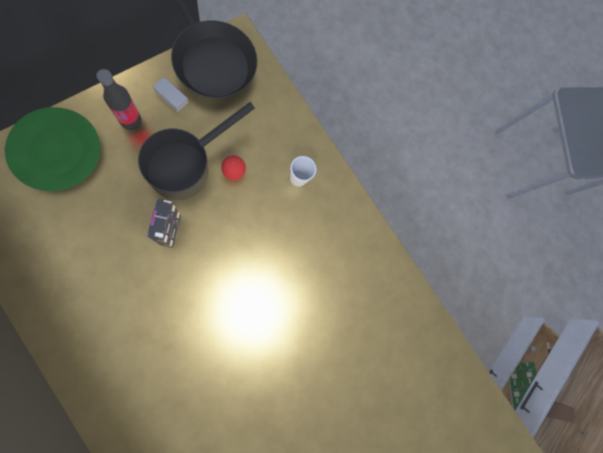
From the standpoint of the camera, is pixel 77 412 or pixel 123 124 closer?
pixel 77 412

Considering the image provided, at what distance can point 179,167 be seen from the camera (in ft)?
3.653

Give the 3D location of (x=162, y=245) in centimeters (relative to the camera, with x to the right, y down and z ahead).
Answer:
(-36.9, 5.1, 106.9)

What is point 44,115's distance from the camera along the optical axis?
1.070 m

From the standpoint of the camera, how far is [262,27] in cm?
219.1

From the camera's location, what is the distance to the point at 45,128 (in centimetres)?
107.4

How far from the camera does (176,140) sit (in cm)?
110.2

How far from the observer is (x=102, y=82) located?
0.895 metres

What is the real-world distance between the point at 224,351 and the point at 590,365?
1429 millimetres

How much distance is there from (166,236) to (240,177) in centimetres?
26.1

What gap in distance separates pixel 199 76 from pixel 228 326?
2.335 ft

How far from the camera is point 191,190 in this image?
1048 millimetres

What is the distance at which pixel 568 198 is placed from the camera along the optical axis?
2319 mm

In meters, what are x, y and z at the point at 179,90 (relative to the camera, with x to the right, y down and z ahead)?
(-0.351, -0.390, 1.155)

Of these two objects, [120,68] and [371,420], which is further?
[120,68]

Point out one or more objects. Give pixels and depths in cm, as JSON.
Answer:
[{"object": "bottle", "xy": [119, 101], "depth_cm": 96.9}, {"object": "block", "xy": [170, 94], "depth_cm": 111.6}, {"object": "pan", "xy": [212, 57], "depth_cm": 118.4}, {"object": "plate", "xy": [52, 149], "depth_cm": 106.8}]

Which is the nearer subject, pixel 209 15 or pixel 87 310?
pixel 87 310

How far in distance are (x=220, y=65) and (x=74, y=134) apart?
0.445 metres
